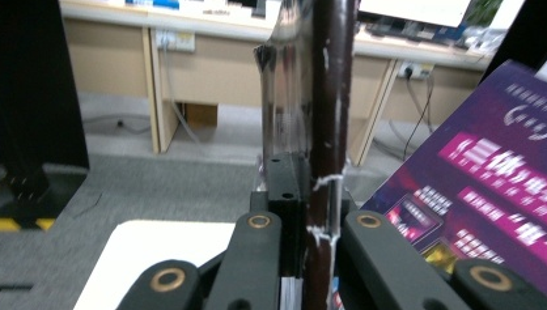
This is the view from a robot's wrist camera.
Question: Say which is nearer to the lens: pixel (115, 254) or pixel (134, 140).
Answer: pixel (115, 254)

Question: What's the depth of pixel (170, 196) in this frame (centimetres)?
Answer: 133.5

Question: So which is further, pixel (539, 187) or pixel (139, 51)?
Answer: pixel (139, 51)

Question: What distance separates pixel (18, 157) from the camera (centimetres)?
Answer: 103.6

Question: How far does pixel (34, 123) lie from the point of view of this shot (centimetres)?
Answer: 102.0

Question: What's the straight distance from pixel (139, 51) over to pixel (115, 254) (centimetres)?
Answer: 123.3

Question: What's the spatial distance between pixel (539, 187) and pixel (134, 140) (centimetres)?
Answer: 181.2

